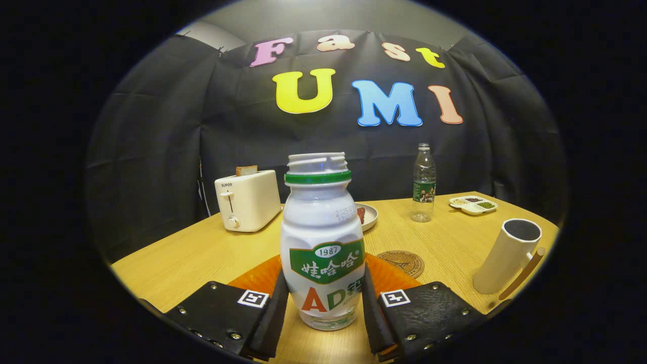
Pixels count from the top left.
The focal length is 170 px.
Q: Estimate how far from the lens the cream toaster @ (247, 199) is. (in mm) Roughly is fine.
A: 351 millimetres.
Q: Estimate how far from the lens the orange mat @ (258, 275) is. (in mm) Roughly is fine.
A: 89 millimetres.
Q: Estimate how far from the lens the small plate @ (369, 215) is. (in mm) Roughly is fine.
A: 403 millimetres.
